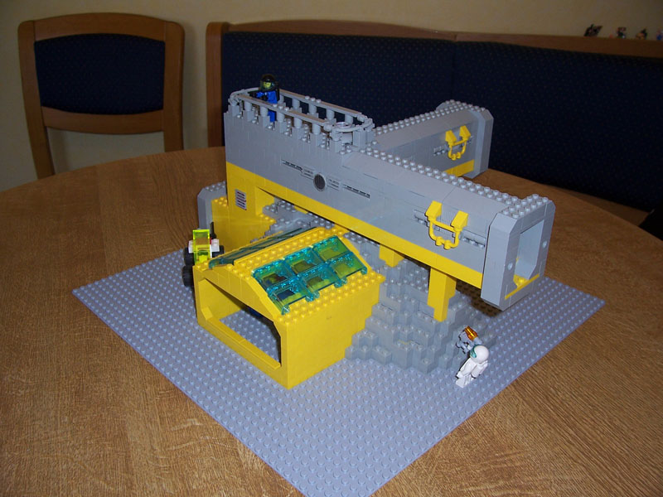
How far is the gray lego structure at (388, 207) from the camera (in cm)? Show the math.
Edges: (231, 93), (548, 252)
Physical span ~ 33.7 cm
Apparent span = sqrt((548 - 231)**2 + (252 - 93)**2) = 355 px
Focal length ~ 650 px
Distance = focal length * physical span / apparent span = 650 * 33.7 / 355 = 61.7 cm
